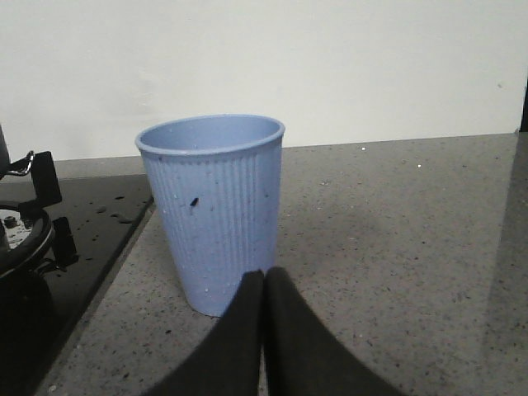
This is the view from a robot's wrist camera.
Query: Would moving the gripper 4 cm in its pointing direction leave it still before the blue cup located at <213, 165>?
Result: Yes.
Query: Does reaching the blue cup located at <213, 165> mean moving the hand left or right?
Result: Left.
